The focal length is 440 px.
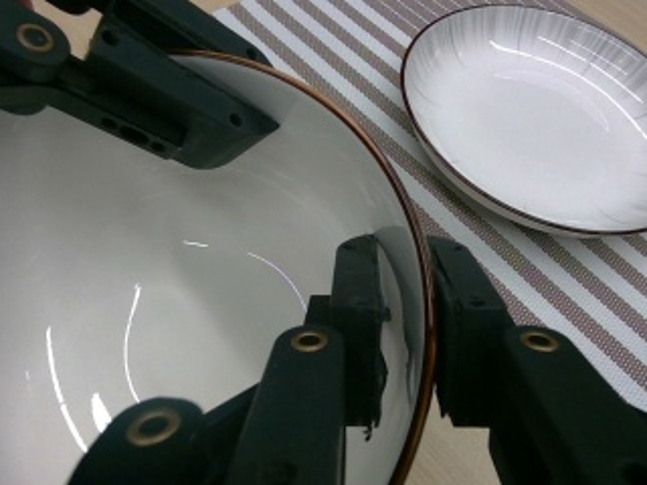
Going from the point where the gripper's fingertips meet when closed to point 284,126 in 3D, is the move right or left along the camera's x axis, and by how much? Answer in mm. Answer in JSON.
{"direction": "left", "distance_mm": 27}

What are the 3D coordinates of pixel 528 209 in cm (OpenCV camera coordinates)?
(11.2, -1.8, 23.1)

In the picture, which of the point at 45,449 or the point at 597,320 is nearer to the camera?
the point at 45,449

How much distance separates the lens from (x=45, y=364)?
0.128 metres

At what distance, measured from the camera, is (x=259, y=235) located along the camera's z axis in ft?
0.442

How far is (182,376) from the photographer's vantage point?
144mm

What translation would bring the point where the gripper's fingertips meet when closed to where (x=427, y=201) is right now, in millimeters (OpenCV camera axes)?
(40, -30, 132)

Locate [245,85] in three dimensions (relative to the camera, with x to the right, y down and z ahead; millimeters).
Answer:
(-17, -34, 98)

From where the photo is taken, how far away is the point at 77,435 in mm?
128

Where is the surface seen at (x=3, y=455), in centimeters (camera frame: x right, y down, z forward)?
(-7.6, 5.1, 11.2)

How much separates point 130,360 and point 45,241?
0.154 feet

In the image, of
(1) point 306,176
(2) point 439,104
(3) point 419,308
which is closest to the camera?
(3) point 419,308

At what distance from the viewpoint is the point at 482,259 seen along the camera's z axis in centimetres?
22.6

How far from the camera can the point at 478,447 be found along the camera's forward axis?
18.2 cm

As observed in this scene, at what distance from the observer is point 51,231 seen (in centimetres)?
11.8

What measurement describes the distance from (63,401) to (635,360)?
238 millimetres

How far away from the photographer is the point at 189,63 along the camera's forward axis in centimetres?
10.2

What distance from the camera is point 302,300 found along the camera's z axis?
14.4cm

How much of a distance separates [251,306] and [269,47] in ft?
0.709

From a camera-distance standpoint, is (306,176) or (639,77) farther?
(639,77)

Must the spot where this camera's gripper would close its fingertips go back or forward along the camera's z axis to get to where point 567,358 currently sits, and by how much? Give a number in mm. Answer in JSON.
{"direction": "back", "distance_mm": 54}

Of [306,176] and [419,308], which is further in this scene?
[306,176]

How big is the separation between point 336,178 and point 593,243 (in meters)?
0.203

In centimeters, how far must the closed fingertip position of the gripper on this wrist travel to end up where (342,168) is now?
3.2

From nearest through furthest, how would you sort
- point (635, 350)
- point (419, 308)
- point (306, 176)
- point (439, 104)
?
point (419, 308) < point (306, 176) < point (635, 350) < point (439, 104)

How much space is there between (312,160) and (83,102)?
4.6cm
